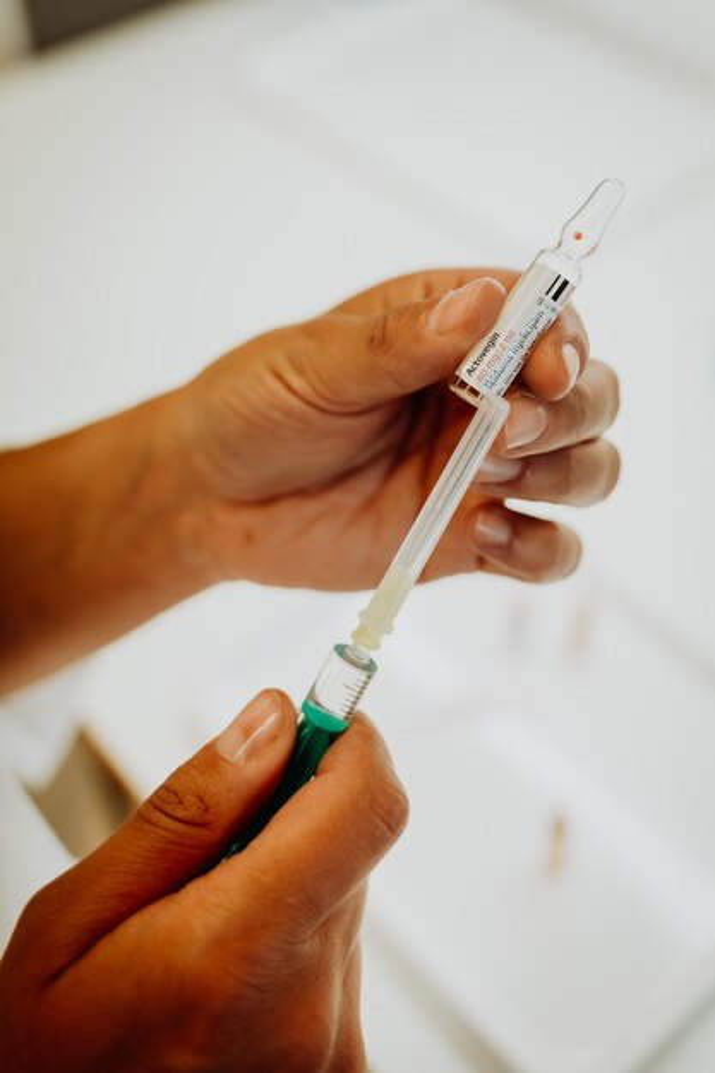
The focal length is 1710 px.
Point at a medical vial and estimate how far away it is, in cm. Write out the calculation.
Pixel: (537, 299)
Endpoints: (467, 400), (619, 180)
Size in pixels = sqrt((619 - 467)**2 + (400 - 180)**2) = 267 px
Real size ~ 6.1 cm
Depth = focal length * real size / size in pixels = 1710 * 6.1 / 267 = 39.1 cm
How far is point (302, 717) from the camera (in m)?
0.388
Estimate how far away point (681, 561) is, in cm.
55.7
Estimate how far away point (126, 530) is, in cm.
51.9
